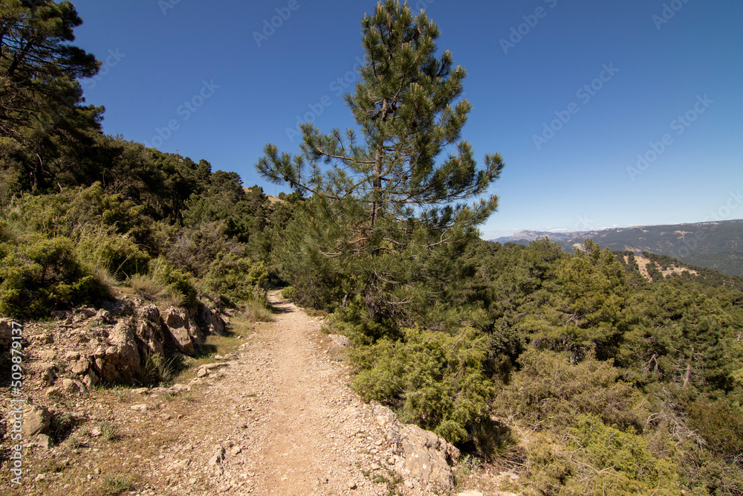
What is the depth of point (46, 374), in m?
3.161
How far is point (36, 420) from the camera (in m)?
2.623
